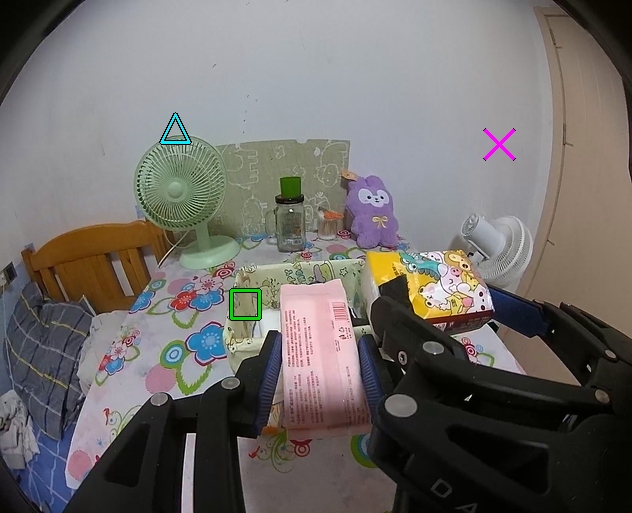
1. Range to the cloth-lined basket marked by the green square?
34.3 cm
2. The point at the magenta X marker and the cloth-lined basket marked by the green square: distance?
108.0 cm
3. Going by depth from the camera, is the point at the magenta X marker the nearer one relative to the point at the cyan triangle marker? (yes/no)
no
